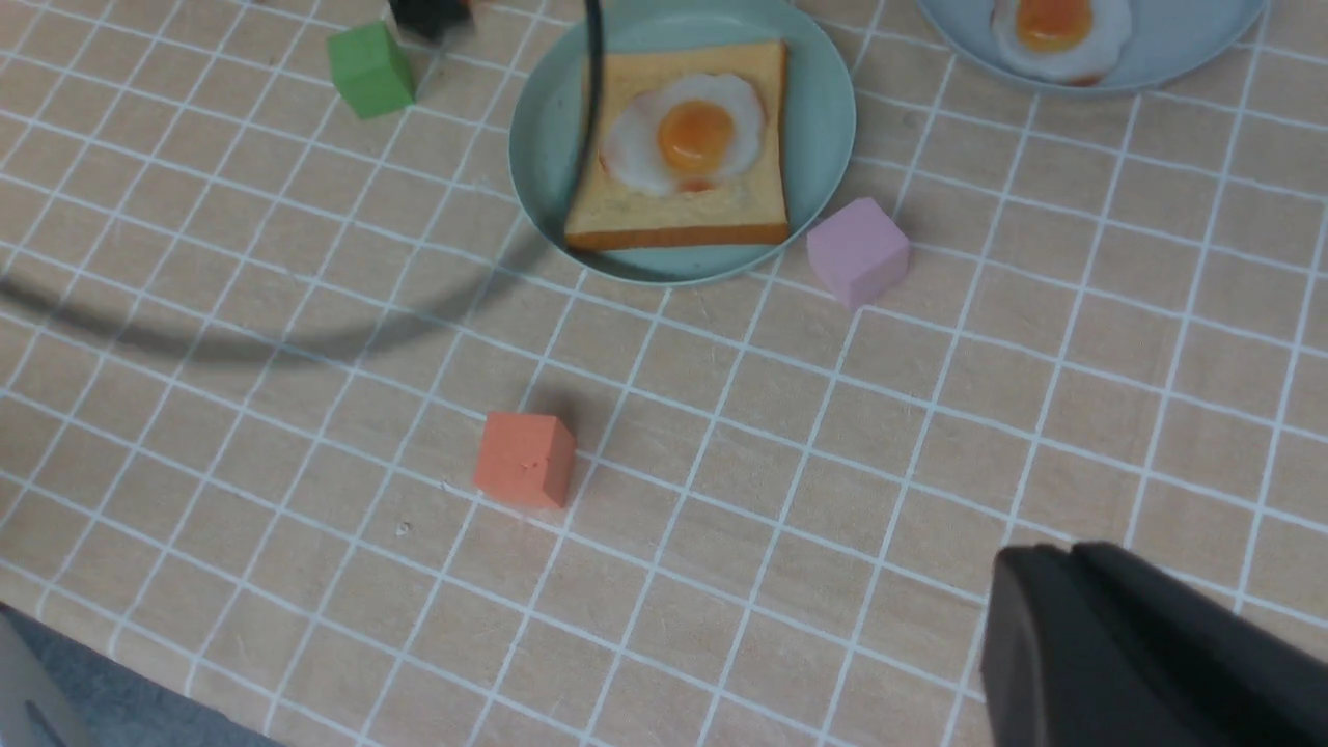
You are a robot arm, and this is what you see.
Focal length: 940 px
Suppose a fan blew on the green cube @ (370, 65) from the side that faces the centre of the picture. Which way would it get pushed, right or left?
left
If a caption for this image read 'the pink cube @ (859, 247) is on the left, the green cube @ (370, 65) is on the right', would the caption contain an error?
yes
